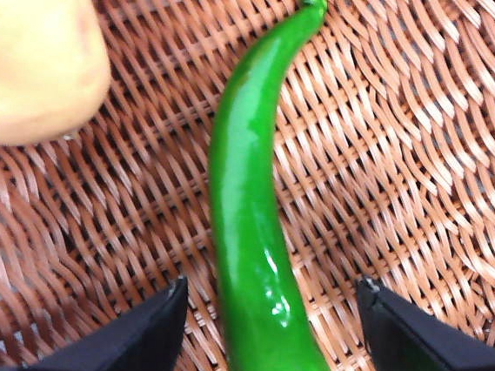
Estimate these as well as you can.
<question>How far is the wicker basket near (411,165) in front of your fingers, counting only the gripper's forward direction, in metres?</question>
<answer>0.043 m</answer>
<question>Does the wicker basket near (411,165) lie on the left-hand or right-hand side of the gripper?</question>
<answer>right</answer>
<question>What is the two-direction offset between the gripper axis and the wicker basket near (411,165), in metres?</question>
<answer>0.056 m right; 0.032 m up</answer>
